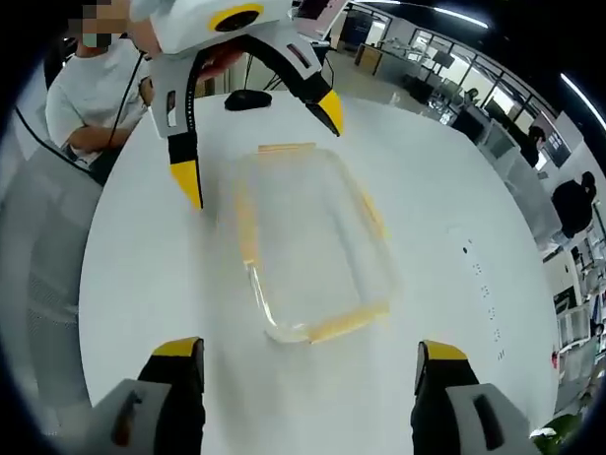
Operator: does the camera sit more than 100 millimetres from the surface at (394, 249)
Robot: Yep.
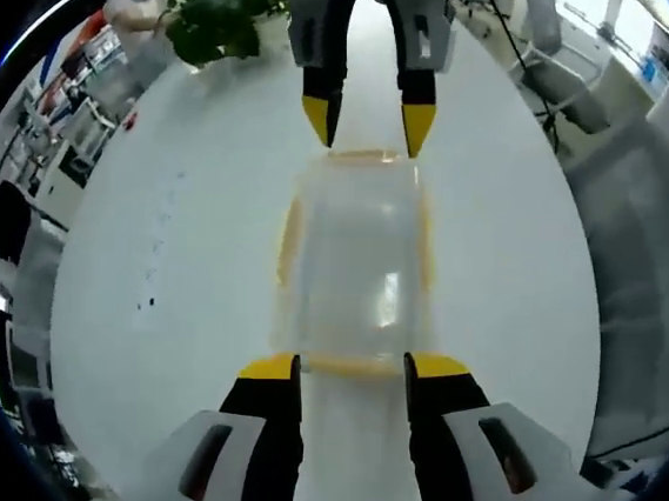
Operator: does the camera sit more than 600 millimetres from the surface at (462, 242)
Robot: Nope.
